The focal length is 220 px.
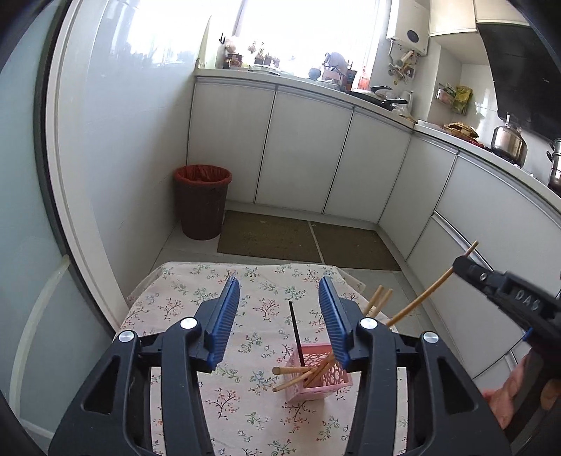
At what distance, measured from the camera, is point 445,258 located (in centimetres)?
74.5

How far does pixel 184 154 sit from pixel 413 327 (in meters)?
1.358

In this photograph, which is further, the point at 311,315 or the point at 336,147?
the point at 336,147

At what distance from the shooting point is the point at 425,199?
905mm

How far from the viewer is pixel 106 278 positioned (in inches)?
11.29

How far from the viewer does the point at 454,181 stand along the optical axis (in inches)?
27.93

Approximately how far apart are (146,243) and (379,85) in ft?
5.983

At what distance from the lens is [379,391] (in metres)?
0.045

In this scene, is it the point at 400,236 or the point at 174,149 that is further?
the point at 400,236

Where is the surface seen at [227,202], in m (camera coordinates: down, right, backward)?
(-0.153, -0.298, -1.187)

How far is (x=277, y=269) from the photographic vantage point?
1.714 ft

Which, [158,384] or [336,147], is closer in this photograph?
[158,384]

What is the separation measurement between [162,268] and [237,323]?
23.0cm

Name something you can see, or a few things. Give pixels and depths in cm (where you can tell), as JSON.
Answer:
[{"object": "red liner", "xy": [203, 173], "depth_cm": 98.8}, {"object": "pink perforated holder", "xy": [317, 377], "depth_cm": 27.1}, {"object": "floral tablecloth", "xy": [196, 302]}]

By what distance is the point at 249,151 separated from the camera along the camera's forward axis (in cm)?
102.4

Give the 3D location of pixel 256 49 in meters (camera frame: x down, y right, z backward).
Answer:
(-1.284, -0.176, -1.142)

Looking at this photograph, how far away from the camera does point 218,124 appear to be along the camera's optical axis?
0.933m

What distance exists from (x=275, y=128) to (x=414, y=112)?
117.8 centimetres
